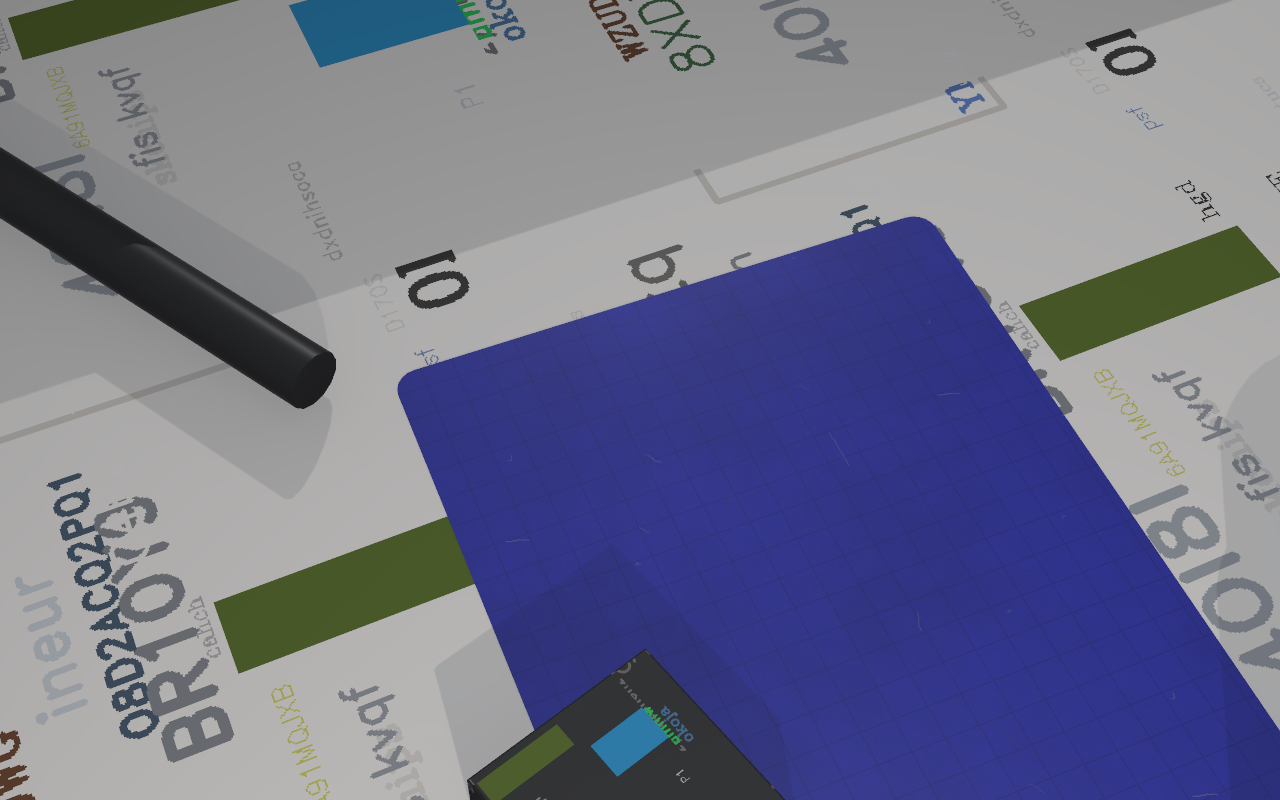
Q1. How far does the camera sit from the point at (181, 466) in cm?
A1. Roughly 64cm.

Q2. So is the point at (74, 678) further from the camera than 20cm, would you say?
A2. Yes.

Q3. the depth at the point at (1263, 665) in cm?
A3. Roughly 60cm.

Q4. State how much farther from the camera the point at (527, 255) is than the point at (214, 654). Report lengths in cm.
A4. Roughly 11cm.

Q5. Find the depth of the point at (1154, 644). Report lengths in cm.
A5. Roughly 60cm.

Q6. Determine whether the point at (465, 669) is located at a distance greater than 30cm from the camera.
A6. Yes.

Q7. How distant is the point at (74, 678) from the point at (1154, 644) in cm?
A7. Roughly 38cm.

